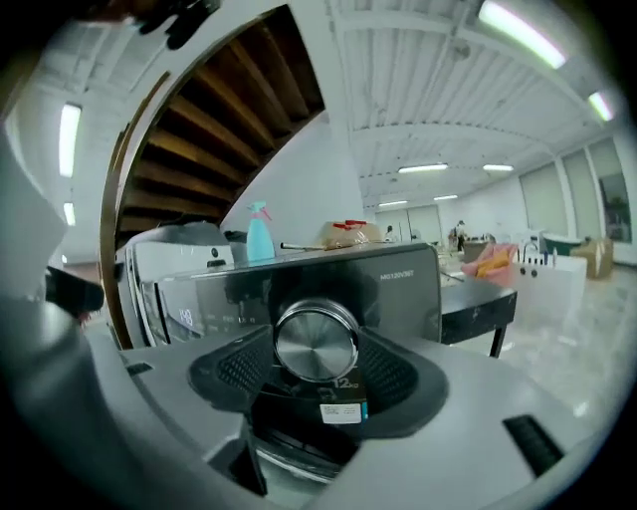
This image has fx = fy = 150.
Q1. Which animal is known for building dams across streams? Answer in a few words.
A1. The beaver

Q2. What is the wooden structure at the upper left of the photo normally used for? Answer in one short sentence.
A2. It is used for walking up and down between floors.

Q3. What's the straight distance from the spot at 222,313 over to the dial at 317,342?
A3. Around 0.10m.

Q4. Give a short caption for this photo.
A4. Gripper at an appliance's round silver knob

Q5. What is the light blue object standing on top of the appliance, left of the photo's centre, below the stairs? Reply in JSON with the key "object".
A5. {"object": "spray bottle"}

